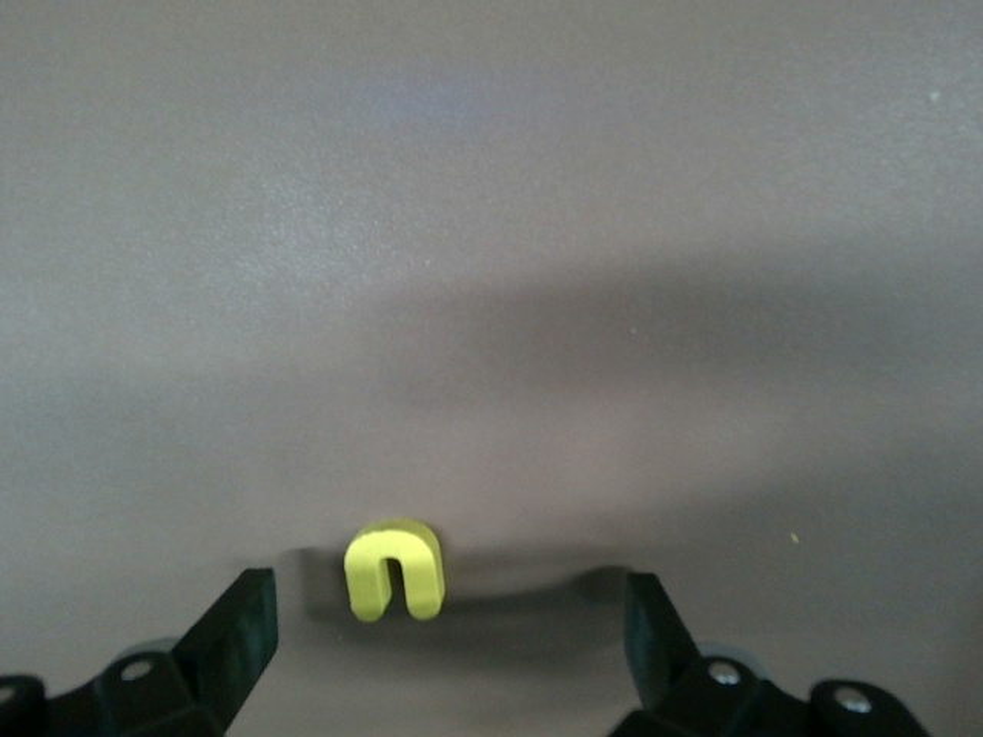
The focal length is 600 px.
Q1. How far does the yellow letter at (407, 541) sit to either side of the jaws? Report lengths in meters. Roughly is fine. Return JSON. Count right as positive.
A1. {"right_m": -0.01}

